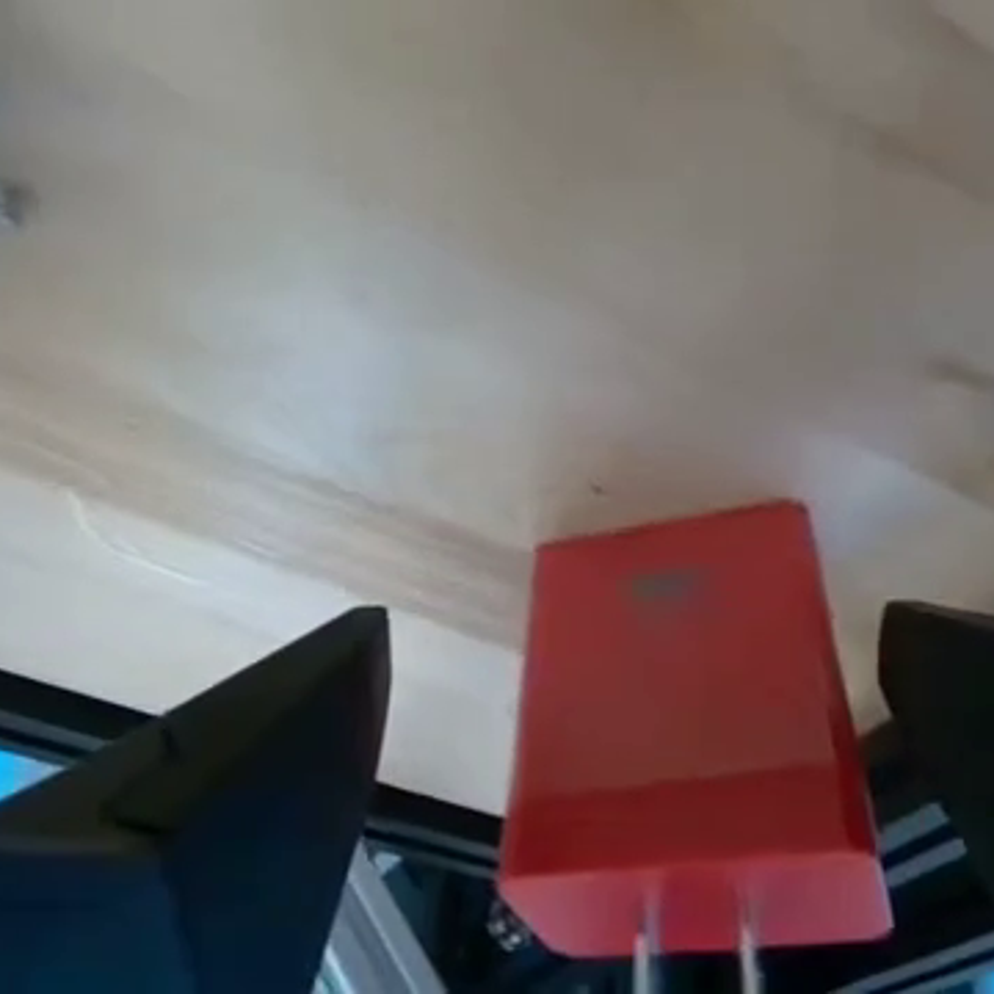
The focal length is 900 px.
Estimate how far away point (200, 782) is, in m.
0.063
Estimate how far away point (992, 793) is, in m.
0.085
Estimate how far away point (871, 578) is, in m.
0.149
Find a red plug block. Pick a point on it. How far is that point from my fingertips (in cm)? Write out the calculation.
Where the fingertips would meet: pixel (649, 642), depth ≈ 10.9 cm
Red plug block: pixel (686, 815), depth ≈ 10.9 cm
Ahead = object depth − fingertip depth = 10.9 − 10.9 = 0.0 cm
Right of the fingertips ≈ 0.5 cm
Down from the fingertips ≈ 2.1 cm
Distance = √(ahead² + right² + down²) = √(0.0² + 0.5² + 2.1²) = 2.2 cm
